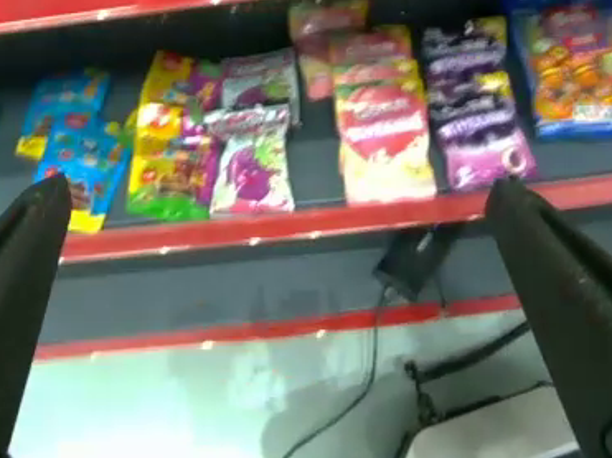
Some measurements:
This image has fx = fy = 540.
(1) Work out how far point (170, 104) is from the camera's viewpoint.
a) 334.1 cm
b) 32.9 cm
c) 154.2 cm
d) 71.2 cm
Solution: d
(2) is point (530, 175) closer than 40 cm to the camera
a) Yes
b) No
Solution: b
(3) How much distance lies between point (533, 58) and point (170, 104), point to point?
a) 18.0 cm
b) 29.3 cm
c) 47.8 cm
Solution: c
